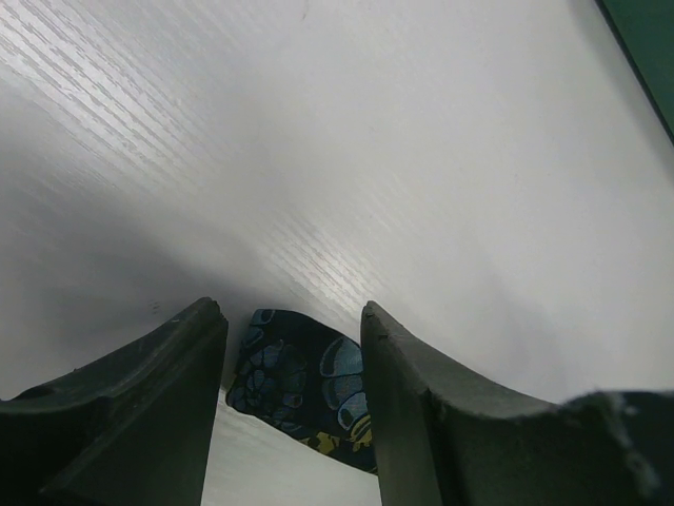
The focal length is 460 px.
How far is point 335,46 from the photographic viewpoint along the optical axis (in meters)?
0.158

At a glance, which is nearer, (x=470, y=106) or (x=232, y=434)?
(x=232, y=434)

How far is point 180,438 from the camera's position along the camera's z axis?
9.7 centimetres

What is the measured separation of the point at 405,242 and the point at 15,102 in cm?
14.8

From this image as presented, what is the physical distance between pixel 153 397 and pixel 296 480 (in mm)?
140

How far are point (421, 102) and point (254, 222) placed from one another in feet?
0.284

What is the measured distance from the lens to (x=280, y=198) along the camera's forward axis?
6.29 inches

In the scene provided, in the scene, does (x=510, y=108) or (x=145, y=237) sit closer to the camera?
(x=145, y=237)

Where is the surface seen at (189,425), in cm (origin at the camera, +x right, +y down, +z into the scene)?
(-3.4, 4.0, 10.3)

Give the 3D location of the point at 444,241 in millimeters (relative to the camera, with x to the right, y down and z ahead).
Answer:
(50, -5, 217)

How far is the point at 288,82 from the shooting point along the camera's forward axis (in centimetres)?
15.1

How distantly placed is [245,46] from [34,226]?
3.18 inches

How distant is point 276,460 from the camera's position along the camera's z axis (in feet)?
0.617

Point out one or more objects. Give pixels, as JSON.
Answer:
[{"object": "tie", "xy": [305, 374]}]

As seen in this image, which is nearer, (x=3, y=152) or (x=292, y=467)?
(x=3, y=152)

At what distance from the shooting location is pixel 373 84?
0.172m

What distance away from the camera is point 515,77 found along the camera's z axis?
0.219 metres

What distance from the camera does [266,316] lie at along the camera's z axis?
16.1 cm
